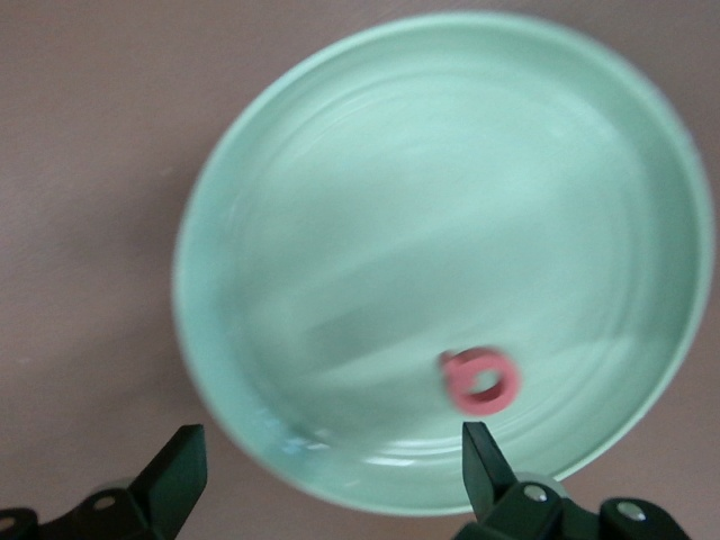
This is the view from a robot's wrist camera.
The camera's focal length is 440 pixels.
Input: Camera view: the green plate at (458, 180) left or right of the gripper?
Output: right
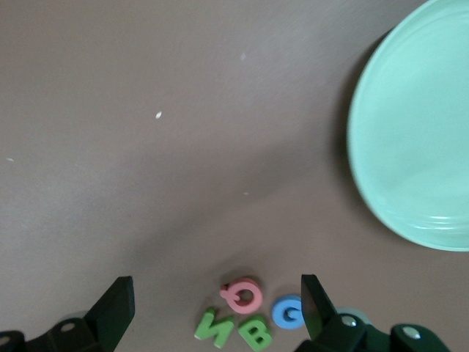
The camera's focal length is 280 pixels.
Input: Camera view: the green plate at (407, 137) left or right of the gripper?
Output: right
